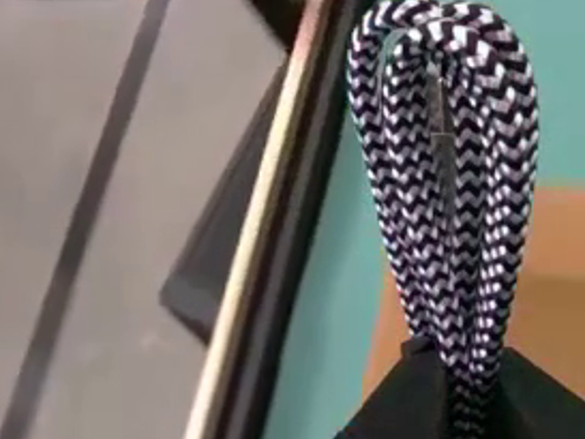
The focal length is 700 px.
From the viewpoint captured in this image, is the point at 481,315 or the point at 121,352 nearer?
the point at 481,315

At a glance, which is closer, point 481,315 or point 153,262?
point 481,315

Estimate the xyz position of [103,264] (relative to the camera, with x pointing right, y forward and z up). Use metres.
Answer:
(-0.407, 1.610, -0.102)

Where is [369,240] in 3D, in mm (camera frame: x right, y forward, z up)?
(34, 302, -10)

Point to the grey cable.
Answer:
(451, 142)

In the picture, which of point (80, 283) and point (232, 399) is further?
point (80, 283)

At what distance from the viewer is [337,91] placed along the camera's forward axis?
33.0 centimetres

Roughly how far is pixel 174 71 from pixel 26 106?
0.476 m

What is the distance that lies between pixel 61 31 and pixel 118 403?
3.452 ft

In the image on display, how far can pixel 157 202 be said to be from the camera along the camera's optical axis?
159.3cm

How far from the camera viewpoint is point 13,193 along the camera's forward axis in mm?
1846

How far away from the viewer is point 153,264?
153.8cm

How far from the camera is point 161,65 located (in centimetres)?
173.5

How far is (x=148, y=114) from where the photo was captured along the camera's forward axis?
1702 millimetres

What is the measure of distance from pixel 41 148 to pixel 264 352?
1.683 meters

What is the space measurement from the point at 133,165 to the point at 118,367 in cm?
46.4

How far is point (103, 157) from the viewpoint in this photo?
1729mm

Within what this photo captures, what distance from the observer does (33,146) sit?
1.872m
